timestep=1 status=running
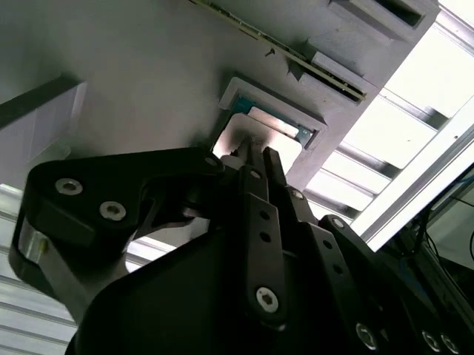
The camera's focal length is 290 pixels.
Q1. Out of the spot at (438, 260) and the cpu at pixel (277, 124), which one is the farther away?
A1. The spot at (438, 260)

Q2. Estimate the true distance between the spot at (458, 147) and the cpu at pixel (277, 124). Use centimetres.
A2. 12.1 centimeters

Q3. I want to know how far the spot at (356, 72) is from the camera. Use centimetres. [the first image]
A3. 15.2 centimeters

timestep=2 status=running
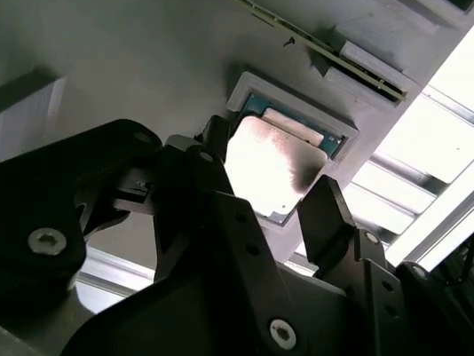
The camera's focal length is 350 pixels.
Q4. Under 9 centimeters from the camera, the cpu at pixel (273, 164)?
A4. No

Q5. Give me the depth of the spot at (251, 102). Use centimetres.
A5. 14.7 centimeters

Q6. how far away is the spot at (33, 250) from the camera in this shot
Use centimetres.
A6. 6.4 centimeters

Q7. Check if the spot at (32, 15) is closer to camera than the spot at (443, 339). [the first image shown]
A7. No

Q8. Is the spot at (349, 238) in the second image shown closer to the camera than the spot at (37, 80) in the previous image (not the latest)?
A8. Yes

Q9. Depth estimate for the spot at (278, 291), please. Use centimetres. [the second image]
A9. 7.3 centimeters

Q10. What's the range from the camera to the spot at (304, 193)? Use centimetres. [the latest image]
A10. 16.5 centimeters

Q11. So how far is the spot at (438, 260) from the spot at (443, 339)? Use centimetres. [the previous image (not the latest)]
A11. 115.2 centimeters

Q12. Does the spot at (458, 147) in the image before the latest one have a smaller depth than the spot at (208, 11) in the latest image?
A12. No

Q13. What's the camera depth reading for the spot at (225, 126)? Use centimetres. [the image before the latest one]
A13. 15.6 centimeters

